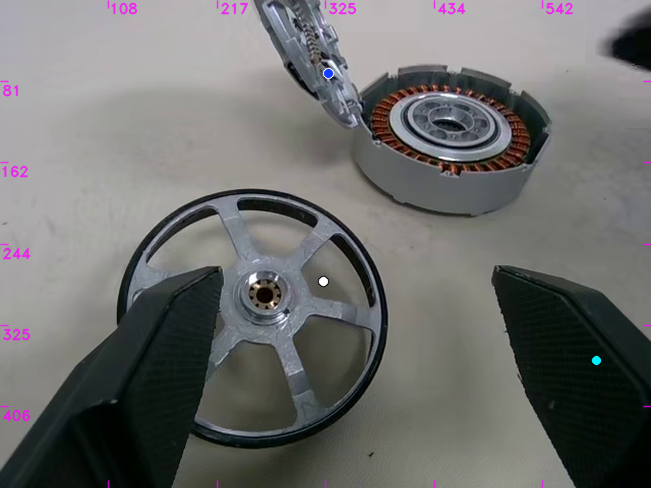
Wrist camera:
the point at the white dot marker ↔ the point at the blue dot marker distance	8.9 centimeters
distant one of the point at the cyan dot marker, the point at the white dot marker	The point at the white dot marker
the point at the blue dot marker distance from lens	17.0 centimeters
